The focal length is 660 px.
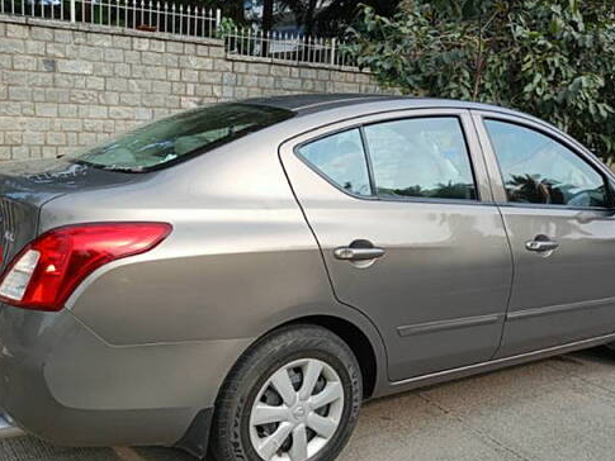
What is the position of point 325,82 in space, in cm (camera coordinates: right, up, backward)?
(30, 245, -1092)

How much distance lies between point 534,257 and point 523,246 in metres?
0.11

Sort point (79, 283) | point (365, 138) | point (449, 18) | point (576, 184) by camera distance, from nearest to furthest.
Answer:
point (79, 283) < point (365, 138) < point (576, 184) < point (449, 18)

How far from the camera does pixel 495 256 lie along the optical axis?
3099 mm

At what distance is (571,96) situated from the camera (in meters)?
6.21

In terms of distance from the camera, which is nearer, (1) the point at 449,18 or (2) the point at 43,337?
(2) the point at 43,337

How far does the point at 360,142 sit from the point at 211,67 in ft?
24.5

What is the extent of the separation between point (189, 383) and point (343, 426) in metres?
0.74

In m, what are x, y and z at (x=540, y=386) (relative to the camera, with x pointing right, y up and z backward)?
(1.33, -0.89, -3.78)

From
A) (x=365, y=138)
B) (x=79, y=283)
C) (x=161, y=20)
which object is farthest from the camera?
(x=161, y=20)

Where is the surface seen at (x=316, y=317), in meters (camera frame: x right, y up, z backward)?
(0.04, -0.35, -2.65)

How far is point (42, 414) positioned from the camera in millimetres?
2230

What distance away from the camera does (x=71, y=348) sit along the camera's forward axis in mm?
2178

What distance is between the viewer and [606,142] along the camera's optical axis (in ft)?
23.8

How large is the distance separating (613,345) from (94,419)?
10.4 ft

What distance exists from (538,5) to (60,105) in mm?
6204

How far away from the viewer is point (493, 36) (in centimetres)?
659

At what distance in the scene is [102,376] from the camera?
2.23 metres

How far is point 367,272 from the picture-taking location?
270cm

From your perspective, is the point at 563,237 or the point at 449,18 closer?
the point at 563,237

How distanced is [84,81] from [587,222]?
24.3ft

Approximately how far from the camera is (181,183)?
2407 millimetres
